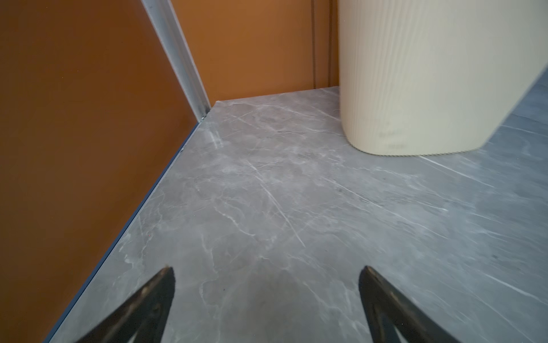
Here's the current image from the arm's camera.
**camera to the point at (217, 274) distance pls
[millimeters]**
227 mm

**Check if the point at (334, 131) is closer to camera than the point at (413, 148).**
no

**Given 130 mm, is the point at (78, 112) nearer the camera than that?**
no

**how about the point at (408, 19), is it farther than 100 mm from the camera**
yes

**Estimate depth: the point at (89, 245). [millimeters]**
302 mm

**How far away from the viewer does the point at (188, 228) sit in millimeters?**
281 mm

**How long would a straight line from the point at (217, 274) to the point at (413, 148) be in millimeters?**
303 mm

